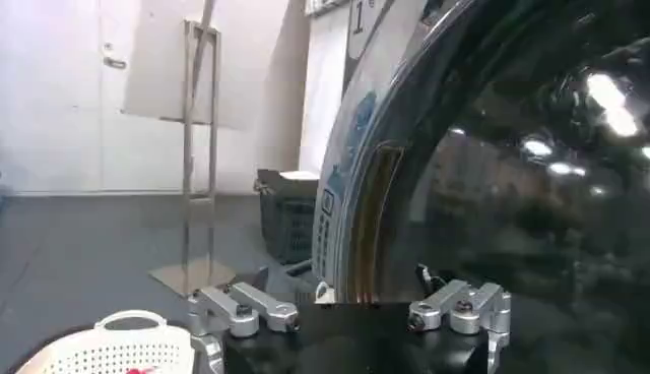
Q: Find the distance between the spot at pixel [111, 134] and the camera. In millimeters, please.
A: 2714 mm
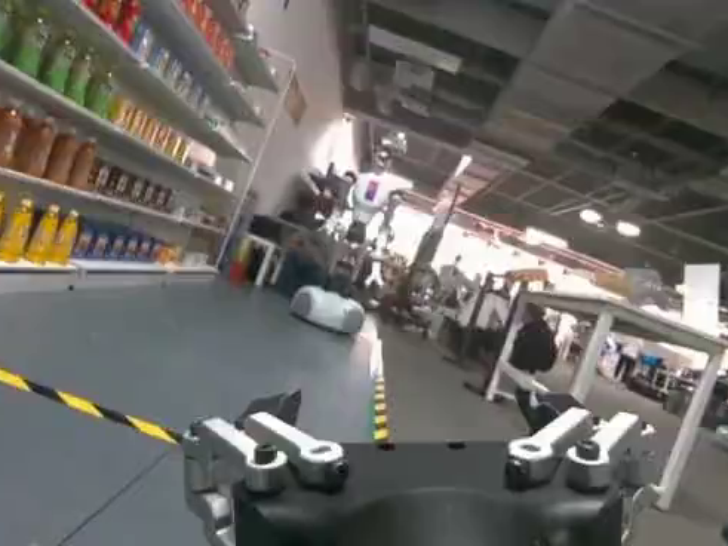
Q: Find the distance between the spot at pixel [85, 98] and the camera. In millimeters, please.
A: 1995 mm
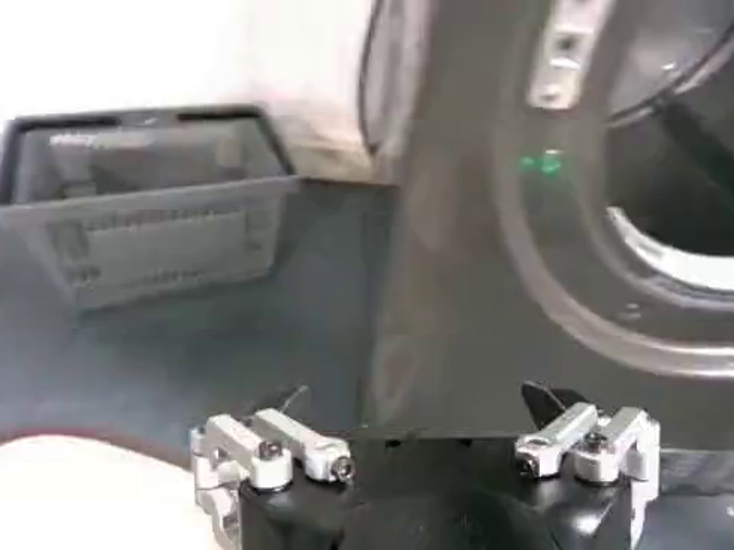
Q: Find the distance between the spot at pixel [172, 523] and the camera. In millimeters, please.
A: 477 mm
